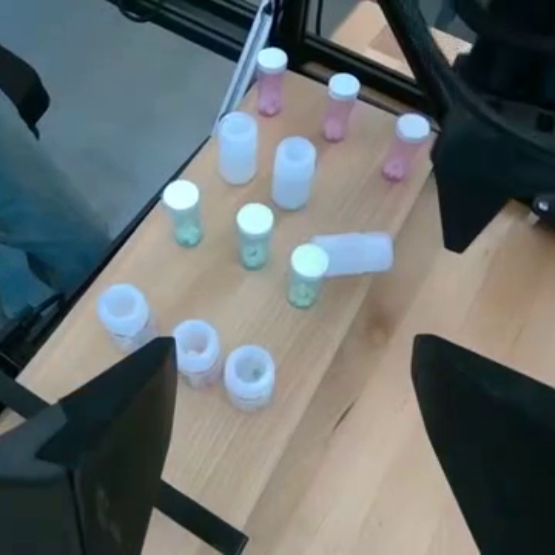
- To get the tool pointing straight at the bottle seen at <343, 85>, which way do I go and by how much, in centimetres? A rough figure will do. Count right and up as positive.
= +6, +6
- i need the depth for the bottle seen at <343, 85>
[centimetres] A rough figure will do.
= 43
